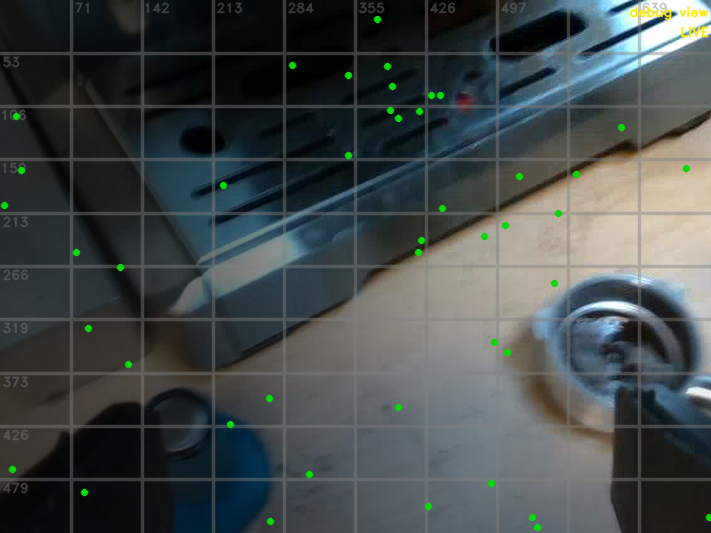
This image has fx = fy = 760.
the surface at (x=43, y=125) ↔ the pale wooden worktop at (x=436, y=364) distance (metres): 0.20
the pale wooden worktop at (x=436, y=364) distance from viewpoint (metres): 0.34
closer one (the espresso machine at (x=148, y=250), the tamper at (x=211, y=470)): tamper
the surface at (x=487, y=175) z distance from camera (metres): 0.33
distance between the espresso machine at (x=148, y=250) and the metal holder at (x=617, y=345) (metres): 0.19
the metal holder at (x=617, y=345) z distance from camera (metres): 0.32
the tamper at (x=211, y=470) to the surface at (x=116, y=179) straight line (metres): 0.13
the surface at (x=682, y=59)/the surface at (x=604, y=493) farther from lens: surface at (x=682, y=59)
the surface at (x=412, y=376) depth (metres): 0.33
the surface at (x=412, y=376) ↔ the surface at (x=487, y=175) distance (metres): 0.09
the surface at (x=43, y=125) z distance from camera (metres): 0.33
